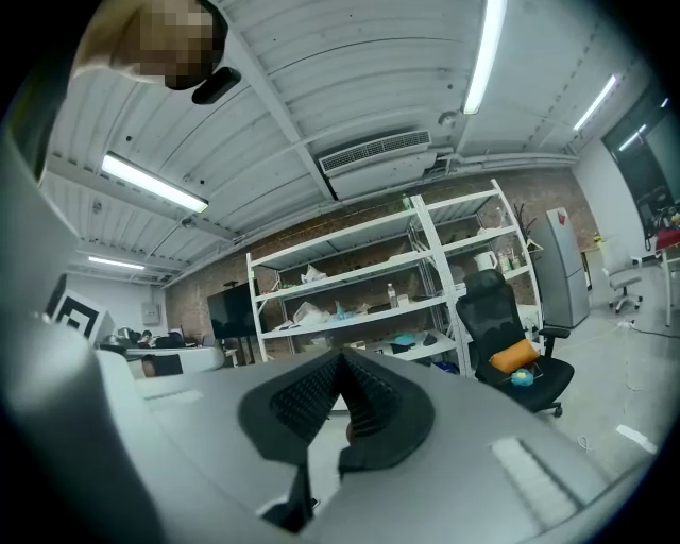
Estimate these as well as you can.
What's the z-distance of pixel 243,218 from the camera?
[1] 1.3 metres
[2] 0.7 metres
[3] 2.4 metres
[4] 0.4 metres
3
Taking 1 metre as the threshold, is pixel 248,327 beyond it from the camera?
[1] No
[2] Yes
2
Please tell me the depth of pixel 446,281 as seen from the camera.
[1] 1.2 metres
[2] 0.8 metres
1
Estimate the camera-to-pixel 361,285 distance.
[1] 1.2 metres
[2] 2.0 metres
2
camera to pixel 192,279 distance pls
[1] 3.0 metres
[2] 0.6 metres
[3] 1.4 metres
1
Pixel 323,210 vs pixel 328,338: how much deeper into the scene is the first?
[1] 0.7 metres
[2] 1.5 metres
1
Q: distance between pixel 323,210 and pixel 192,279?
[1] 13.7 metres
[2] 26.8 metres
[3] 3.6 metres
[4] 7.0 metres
3
